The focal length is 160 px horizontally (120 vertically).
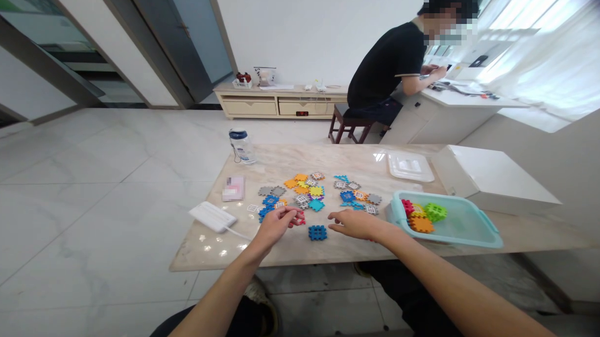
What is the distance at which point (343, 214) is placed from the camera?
376 millimetres

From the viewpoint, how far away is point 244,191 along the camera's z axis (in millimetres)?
614

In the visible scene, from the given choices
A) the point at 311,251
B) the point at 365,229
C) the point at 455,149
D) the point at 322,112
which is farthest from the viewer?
the point at 322,112

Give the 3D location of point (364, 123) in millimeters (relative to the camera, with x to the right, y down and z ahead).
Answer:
(536, -496, 1253)

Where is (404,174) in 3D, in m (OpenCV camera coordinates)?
(0.487, 0.035, 0.698)

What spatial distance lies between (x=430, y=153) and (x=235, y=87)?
6.112 feet

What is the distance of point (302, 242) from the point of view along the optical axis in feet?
1.557

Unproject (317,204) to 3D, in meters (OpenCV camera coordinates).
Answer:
(0.065, 0.174, 0.569)

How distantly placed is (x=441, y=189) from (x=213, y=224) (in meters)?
0.892

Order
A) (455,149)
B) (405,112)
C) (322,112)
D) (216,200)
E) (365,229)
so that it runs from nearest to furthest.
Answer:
1. (365,229)
2. (216,200)
3. (455,149)
4. (405,112)
5. (322,112)

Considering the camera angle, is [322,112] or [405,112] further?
[322,112]

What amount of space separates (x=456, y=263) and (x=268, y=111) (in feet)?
7.169

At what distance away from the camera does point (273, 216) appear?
0.375 meters

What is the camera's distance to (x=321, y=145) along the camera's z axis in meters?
0.888

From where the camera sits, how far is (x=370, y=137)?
1.766m

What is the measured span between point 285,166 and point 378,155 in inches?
19.61

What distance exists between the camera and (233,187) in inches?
24.49

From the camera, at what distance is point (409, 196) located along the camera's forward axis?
0.501 meters

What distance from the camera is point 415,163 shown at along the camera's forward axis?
0.752 m

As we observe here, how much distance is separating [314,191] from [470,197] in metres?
0.547

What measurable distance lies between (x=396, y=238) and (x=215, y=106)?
2511 mm

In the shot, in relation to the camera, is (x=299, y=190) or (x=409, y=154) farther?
(x=409, y=154)
